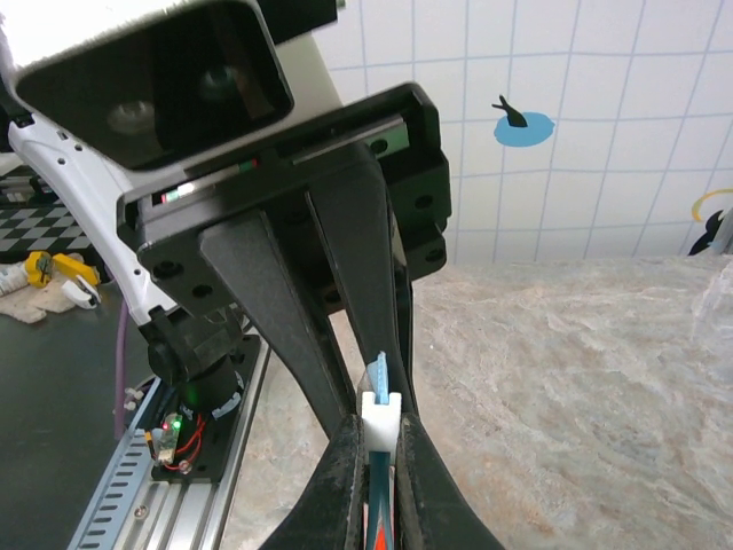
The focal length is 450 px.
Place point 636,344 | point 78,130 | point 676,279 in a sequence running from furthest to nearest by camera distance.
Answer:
1. point 676,279
2. point 636,344
3. point 78,130

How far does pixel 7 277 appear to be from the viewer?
0.688m

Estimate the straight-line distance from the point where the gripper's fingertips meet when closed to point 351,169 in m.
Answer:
0.070

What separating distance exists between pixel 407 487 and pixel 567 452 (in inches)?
17.25

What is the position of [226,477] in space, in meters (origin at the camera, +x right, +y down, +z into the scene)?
(-0.141, 0.196, 0.433)

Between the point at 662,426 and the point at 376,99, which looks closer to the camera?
the point at 376,99

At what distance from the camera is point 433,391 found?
1.663 feet

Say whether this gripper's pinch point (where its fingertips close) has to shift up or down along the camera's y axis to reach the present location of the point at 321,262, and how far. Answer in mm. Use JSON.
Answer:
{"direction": "up", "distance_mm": 39}

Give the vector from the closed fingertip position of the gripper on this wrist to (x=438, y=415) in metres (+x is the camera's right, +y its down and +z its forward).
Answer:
(0.070, 0.115, 0.386)

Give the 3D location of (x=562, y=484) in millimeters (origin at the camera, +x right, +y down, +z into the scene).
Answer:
(178, 193, 411)

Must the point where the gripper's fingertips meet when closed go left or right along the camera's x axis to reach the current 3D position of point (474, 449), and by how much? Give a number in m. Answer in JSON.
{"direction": "right", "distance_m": 0.101}

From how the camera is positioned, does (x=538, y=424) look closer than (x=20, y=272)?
Yes

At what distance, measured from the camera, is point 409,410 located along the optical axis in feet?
0.357

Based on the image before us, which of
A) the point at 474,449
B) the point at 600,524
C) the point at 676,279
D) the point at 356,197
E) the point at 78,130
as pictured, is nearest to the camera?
the point at 78,130

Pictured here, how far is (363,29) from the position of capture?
0.568 meters

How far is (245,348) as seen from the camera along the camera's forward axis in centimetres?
57.2

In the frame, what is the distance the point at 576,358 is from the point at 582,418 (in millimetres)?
90

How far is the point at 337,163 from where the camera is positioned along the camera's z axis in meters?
0.125

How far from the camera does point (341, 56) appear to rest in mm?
587

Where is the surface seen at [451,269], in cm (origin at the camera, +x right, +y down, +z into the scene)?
(12.6, -0.9, 69.7)

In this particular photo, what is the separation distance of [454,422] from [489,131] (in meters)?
0.409

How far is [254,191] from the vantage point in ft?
0.415

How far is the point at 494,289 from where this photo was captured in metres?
0.651

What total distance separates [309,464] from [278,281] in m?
0.375

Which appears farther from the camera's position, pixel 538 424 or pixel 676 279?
pixel 676 279

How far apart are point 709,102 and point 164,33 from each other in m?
0.766

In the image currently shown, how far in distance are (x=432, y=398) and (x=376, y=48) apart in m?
0.444
